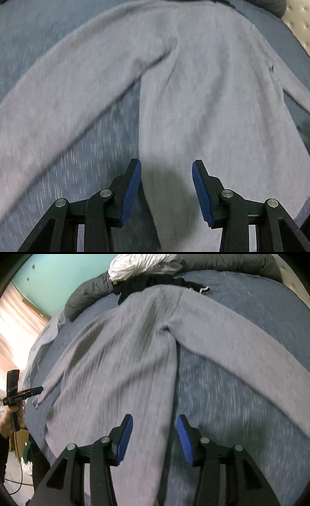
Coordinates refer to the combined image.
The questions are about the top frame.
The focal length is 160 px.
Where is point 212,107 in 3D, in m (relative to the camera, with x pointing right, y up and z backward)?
(0.098, 0.031, -0.259)

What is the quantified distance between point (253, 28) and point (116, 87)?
475mm

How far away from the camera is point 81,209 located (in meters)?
0.070

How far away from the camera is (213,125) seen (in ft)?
0.812

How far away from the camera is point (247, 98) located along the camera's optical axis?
0.291m

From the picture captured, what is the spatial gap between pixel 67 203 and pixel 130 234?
0.139 meters

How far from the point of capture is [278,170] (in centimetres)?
24.6

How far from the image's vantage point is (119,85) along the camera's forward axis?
0.227 metres

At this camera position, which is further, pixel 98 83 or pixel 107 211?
pixel 98 83

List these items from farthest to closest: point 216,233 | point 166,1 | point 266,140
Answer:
1. point 166,1
2. point 266,140
3. point 216,233

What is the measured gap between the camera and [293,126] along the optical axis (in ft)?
0.984

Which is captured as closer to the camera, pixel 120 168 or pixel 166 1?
pixel 120 168

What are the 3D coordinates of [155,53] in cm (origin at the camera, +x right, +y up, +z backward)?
(-0.1, 13.3, -26.9)

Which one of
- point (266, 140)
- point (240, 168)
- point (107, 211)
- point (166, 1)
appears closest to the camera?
point (107, 211)

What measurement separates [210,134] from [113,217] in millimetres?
209

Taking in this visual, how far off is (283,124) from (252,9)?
2.545 feet

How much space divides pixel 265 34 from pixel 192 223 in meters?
0.788

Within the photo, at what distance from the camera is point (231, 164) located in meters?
0.229

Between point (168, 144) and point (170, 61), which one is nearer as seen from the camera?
point (168, 144)

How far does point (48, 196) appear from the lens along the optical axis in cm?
15.6

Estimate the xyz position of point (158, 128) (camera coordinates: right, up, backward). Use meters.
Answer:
(0.005, -0.004, -0.224)

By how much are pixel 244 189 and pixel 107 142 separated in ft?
0.742

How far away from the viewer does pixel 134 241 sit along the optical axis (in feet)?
0.539
